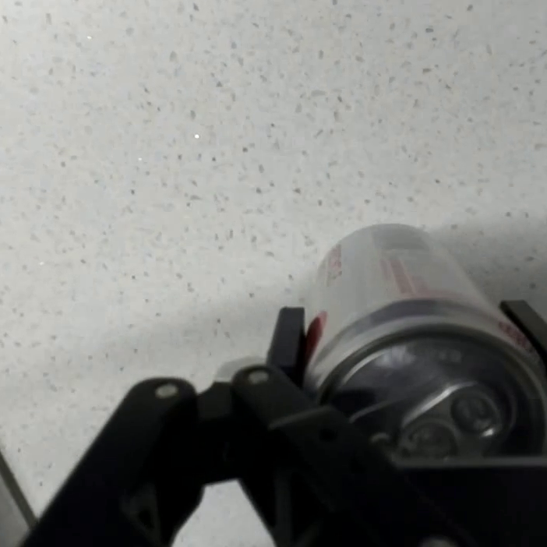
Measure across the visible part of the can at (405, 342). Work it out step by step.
Physical size ≈ 5.2 cm
Endpoints: (307, 342), (528, 342)
Size in the image = 528 − 307 = 221 px
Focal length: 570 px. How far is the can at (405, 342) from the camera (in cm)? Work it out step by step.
Depth = focal length × physical size ÷ size in the image = 570 × 5.2 ÷ 221 = 13.4 cm
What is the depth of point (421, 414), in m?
0.128
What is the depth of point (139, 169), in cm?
25.6
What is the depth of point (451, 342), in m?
0.126
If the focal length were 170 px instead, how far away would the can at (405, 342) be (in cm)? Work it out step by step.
Depth = focal length × physical size ÷ size in the image = 170 × 5.2 ÷ 221 = 4.0 cm
